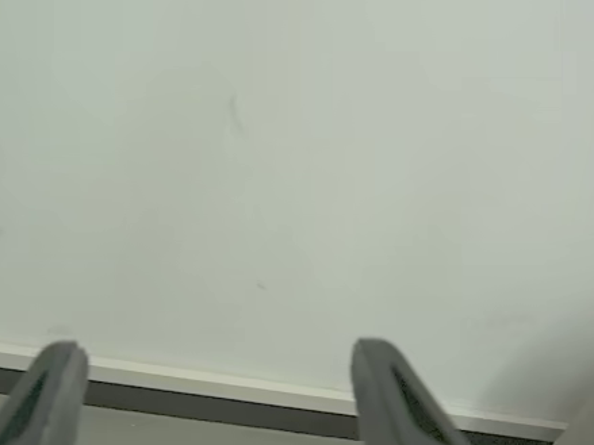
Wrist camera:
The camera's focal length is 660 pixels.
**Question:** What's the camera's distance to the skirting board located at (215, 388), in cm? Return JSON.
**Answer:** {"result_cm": 75.0}

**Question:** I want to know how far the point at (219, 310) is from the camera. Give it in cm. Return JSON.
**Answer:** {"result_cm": 71.4}

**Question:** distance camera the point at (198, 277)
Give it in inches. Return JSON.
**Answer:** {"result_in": 27.1}

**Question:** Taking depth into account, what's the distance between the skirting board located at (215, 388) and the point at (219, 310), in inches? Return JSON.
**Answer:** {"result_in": 4.1}

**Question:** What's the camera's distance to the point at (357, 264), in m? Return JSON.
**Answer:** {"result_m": 0.715}

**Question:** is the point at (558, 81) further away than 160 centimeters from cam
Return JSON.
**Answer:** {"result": false}

